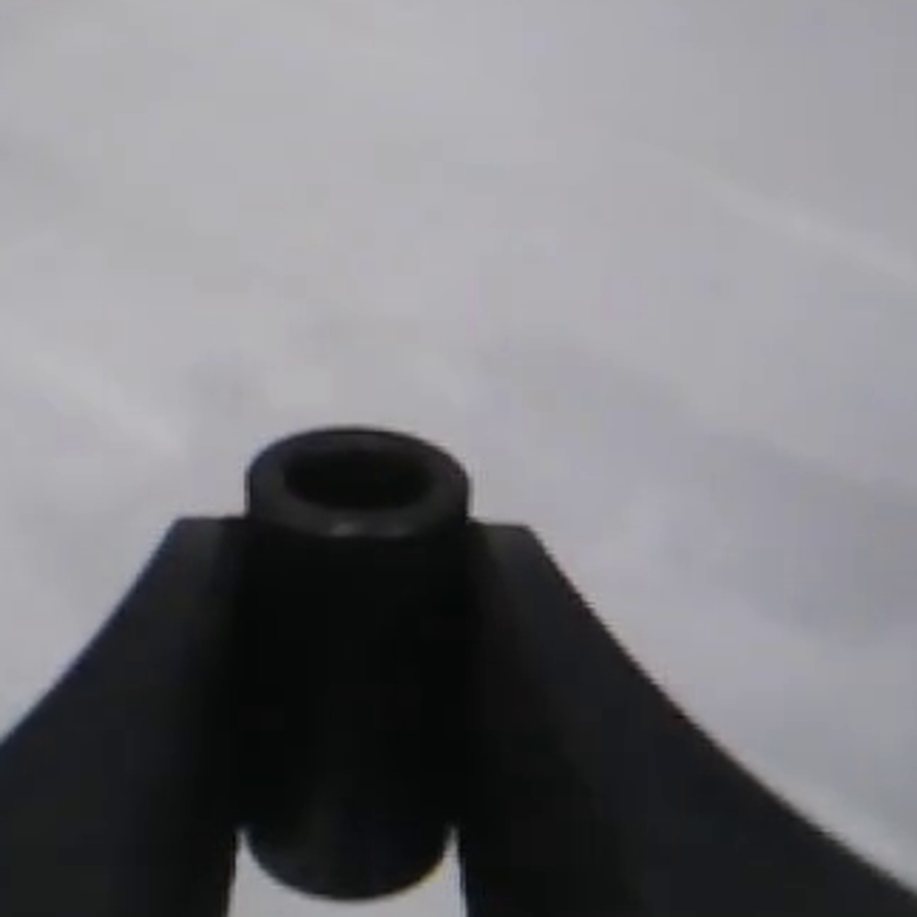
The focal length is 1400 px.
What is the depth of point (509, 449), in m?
0.538
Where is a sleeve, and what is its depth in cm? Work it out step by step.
Position in the image: (353, 733)
Opposite edges: (353, 430), (353, 898)
Size in the image = 898 - 430 = 468 px
True size: about 3.6 cm
Distance from the camera = focal length * true size / size in the image = 1400 * 3.6 / 468 = 10.8 cm
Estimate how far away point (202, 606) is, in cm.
10.0
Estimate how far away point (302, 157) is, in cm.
65.5
